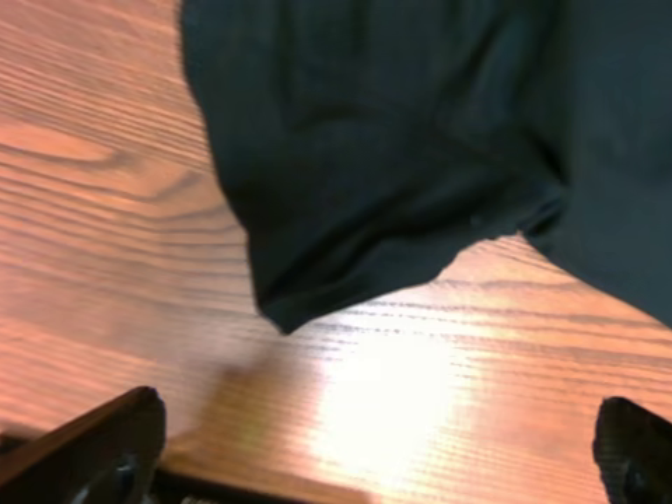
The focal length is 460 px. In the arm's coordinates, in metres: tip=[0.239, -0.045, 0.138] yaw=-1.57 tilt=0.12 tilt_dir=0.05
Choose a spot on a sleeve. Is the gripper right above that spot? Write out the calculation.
Sleeve: pixel (353, 184)
Spot straight below the gripper: (382, 224)
Gap right in the image: about -0.015 m
Gap up in the image: about 0.020 m
Image right, in the arm's axes = (cos(yaw), sin(yaw)) = (cos(-1.57), sin(-1.57)) = (0.001, -1.000)
Image up, in the arm's axes = (-sin(yaw), cos(yaw)) = (1.000, 0.001)
Move = gap right * image right + gap up * image up = -0.015 * (0.001, -1.000) + 0.020 * (1.000, 0.001) = (0.020, 0.015) m
New position = tip + move = (0.239, -0.045) + (0.020, 0.015) = (0.259, -0.030) m
Distance to move = sqrt(0.020^2 + 0.015^2) = 0.025 m
Lined up (within 0.02 m)? 0.025 >= 0.02, so no
